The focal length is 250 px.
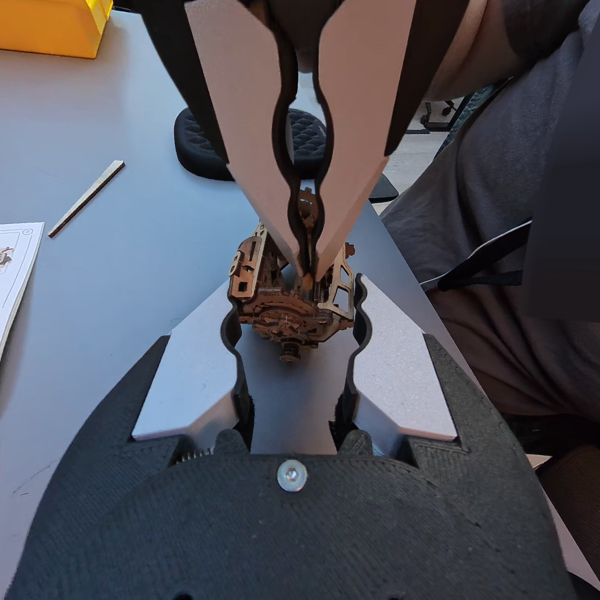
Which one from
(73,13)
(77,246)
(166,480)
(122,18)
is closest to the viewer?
(166,480)

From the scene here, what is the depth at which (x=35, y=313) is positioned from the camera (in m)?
0.164

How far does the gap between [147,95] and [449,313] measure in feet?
1.468

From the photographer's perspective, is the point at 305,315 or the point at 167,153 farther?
the point at 167,153

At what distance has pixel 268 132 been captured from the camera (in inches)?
3.41

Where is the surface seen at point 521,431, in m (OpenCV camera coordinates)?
(0.429, 0.253, 0.487)

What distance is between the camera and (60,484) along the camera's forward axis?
2.07 inches

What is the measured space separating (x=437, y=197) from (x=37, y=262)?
0.362 metres

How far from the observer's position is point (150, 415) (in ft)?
0.215

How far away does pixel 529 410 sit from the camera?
0.891 ft

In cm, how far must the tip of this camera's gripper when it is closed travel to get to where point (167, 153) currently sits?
23.2

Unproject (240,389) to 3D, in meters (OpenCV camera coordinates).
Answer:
(-0.017, 0.026, 0.072)

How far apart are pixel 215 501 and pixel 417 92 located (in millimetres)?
116

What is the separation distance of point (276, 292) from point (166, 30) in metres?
0.091

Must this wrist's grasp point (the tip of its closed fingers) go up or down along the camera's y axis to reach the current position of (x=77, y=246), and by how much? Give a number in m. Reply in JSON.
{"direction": "up", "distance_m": 0.027}

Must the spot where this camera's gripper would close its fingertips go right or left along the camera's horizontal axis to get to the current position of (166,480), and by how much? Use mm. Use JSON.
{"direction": "left", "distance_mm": 26}

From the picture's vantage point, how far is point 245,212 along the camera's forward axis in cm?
24.4

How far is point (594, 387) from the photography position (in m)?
0.193

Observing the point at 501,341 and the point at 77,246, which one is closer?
the point at 77,246

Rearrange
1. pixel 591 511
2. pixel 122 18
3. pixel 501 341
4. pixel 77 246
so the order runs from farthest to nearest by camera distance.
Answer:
pixel 122 18 → pixel 591 511 → pixel 501 341 → pixel 77 246

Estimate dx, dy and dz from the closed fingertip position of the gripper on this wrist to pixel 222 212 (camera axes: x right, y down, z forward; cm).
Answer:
(-7.3, -6.9, 8.6)

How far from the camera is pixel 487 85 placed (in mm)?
267

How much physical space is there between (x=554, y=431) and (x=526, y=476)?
1.779 ft

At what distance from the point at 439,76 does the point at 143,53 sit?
421mm

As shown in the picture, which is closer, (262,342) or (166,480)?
(166,480)

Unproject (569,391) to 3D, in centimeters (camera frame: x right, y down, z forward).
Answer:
(22.4, 7.6, 21.0)

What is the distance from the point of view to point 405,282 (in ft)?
0.760
